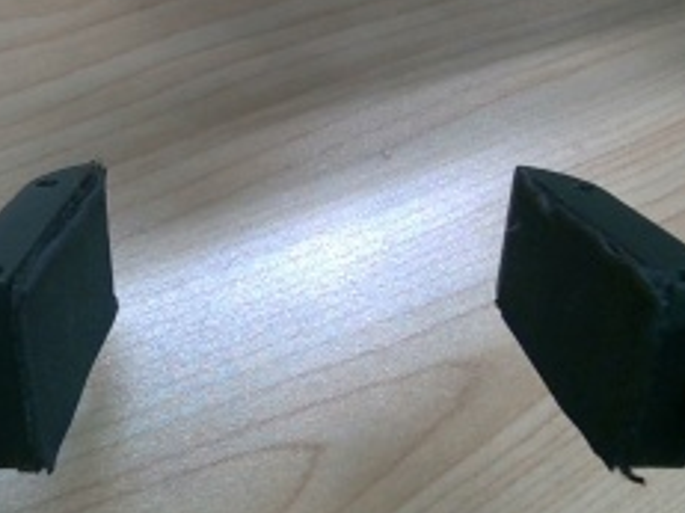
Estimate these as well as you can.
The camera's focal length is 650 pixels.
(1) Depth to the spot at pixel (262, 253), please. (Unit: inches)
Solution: 5.5 in.
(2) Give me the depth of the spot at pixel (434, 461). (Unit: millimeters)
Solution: 130 mm.
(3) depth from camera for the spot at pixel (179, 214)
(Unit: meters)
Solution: 0.138 m.
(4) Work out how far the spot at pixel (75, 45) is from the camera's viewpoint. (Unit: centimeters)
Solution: 14.9 cm.
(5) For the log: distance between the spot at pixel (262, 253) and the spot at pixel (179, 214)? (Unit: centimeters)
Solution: 2.0 cm.
